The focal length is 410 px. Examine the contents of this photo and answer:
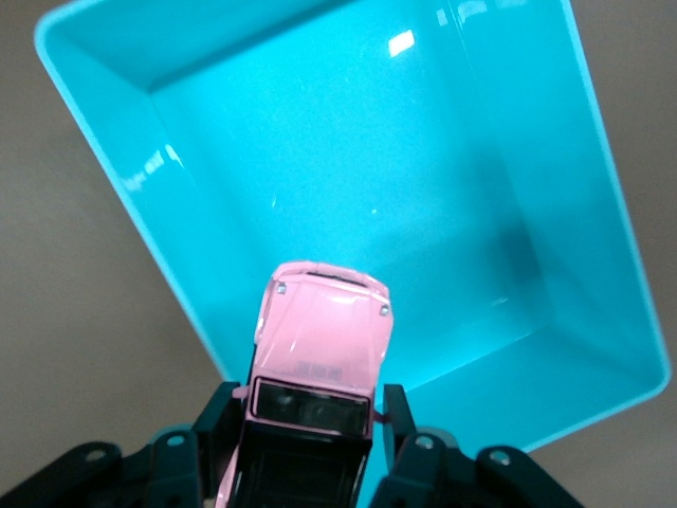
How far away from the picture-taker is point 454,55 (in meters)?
0.292

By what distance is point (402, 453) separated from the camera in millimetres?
110

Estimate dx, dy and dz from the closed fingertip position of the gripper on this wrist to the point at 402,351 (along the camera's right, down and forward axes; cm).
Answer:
(6.2, 2.0, 17.7)

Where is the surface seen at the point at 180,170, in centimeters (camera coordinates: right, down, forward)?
(-11.4, -6.0, 29.0)

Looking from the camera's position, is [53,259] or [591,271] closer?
[591,271]

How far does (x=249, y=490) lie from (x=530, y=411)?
22.4 centimetres

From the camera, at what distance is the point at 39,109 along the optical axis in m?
0.279

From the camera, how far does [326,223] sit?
1.027 ft

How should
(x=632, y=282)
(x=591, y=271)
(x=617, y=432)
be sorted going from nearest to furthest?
(x=632, y=282) → (x=591, y=271) → (x=617, y=432)

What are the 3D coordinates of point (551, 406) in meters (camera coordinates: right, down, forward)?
(0.146, 0.105, 0.282)

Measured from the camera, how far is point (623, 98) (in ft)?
1.024

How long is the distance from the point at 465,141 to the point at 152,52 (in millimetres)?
219

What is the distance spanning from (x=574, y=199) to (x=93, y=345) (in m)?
0.359

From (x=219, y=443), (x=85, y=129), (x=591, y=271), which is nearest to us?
(x=219, y=443)

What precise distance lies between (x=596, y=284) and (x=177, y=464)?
10.66 inches

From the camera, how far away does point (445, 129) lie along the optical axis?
1.001 feet

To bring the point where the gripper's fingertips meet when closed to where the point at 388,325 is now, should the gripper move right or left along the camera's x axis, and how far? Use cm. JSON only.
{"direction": "right", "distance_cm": 2.9}

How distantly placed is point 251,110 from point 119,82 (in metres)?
0.084

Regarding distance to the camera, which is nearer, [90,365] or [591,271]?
[591,271]

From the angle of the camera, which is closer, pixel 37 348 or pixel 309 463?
pixel 309 463

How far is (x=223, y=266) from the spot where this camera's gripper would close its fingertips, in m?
0.159

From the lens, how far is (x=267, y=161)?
29.9 cm

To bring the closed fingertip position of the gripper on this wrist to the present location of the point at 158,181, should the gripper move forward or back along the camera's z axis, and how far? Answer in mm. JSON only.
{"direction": "forward", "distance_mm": 87}

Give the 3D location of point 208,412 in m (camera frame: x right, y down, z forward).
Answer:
(-0.043, 0.051, 0.134)

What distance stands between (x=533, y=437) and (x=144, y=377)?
0.952 feet

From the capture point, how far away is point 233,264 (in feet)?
1.016

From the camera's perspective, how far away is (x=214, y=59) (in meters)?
0.279
